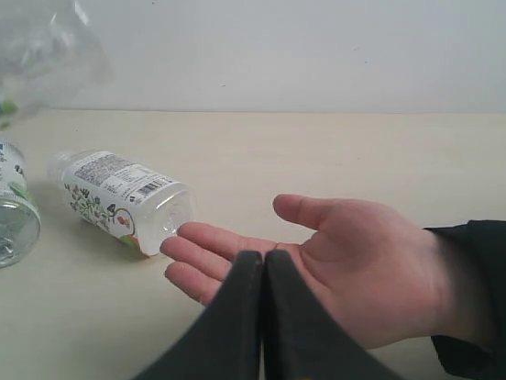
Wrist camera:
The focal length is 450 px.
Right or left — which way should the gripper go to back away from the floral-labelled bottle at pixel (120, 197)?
right
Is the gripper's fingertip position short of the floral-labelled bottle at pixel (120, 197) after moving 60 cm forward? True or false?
false
